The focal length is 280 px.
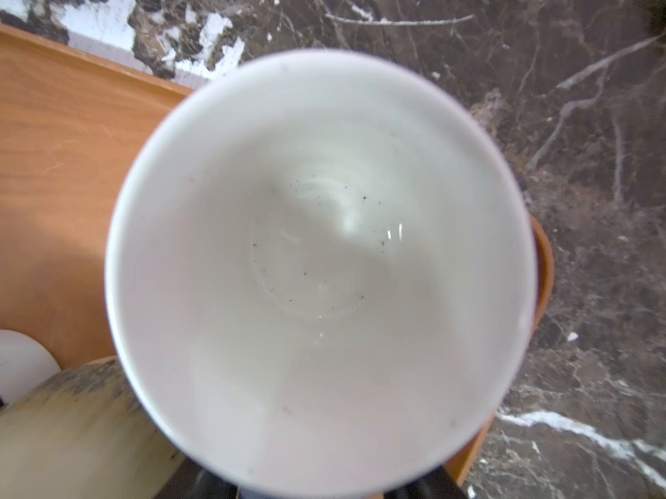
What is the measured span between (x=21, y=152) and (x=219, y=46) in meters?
0.115

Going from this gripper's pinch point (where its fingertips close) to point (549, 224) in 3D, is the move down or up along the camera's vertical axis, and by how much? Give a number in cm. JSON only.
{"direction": "up", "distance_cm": 6.2}

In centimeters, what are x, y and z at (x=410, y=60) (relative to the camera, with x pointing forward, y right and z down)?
(13.4, 3.5, -8.2)

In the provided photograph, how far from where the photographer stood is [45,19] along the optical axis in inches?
4.93

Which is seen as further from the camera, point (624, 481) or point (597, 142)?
point (624, 481)

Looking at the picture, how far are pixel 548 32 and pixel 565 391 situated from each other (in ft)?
0.548

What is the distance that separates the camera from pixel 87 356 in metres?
0.147

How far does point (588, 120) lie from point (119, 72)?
0.216m

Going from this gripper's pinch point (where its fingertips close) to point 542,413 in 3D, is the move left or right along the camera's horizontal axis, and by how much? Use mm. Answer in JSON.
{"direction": "right", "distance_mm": 123}

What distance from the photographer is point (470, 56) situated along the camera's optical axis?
135 mm

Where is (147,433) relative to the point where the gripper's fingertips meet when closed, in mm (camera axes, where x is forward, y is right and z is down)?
(-2, -55, 9)

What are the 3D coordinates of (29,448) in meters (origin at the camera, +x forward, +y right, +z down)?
(0.074, -0.090, 0.055)

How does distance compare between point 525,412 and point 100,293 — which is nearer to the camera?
point 100,293

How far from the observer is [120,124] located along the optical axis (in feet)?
0.427

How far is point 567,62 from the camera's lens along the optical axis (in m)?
0.137

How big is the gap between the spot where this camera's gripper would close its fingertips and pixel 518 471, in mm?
152

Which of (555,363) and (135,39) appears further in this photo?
(555,363)

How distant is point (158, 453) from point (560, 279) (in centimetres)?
19.1

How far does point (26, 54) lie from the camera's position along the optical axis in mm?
123

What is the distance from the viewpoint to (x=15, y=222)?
0.444 ft

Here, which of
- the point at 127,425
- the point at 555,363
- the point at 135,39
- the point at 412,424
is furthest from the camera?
the point at 555,363

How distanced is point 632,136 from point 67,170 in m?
0.275

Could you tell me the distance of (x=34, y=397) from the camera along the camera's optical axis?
90 millimetres

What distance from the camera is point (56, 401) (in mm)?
88

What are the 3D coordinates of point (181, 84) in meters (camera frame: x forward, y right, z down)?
(0.132, -0.075, -0.076)

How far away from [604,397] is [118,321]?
22.5cm

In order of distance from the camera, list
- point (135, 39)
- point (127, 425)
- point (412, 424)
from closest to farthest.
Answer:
point (412, 424), point (127, 425), point (135, 39)
